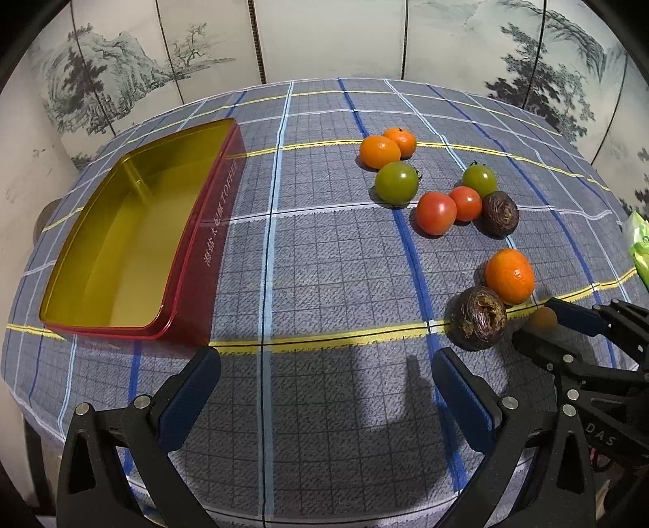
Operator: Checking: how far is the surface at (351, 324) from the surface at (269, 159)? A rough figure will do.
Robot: 8 inches.
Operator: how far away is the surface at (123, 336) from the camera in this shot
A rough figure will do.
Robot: 4 inches.
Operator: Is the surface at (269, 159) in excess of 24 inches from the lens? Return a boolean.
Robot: False
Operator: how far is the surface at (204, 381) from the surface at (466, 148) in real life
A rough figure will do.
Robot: 14 inches.
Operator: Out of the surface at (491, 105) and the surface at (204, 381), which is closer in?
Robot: The surface at (204, 381).
